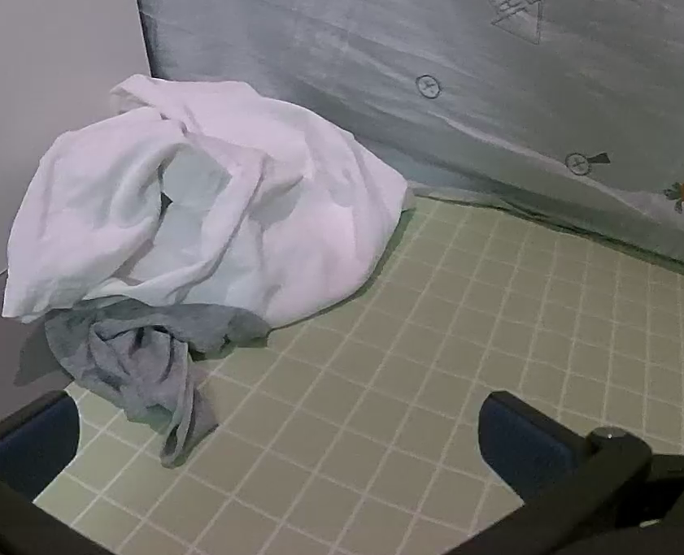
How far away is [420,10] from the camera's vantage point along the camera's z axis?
0.622 m

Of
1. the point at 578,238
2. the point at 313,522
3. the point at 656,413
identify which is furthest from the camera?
the point at 578,238

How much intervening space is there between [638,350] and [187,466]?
443 millimetres

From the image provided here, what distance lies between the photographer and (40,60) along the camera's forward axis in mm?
601

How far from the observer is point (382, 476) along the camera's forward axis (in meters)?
0.446

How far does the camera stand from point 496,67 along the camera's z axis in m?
0.623

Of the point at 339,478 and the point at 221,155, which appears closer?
the point at 339,478

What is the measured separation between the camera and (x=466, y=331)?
0.581 meters

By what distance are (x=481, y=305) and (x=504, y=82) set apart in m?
0.244

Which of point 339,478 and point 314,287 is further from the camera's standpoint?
point 314,287

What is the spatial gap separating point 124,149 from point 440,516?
1.328 ft

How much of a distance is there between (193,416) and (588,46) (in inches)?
20.75

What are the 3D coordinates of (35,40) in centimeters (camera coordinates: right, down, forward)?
(-34.3, -26.7, 58.9)

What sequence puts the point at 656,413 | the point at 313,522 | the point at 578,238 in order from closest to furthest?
1. the point at 313,522
2. the point at 656,413
3. the point at 578,238

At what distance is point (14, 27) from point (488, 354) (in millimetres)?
604

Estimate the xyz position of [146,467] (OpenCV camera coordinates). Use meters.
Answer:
(-0.144, 0.146, 0.429)

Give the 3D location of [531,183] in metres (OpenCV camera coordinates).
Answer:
(0.222, -0.107, 0.681)

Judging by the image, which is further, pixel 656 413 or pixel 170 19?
pixel 170 19

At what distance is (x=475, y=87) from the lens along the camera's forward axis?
64.6cm

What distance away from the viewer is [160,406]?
18.08 inches

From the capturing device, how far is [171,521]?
1.302 feet

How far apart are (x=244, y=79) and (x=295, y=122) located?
127mm

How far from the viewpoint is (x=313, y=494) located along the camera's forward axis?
0.429 meters
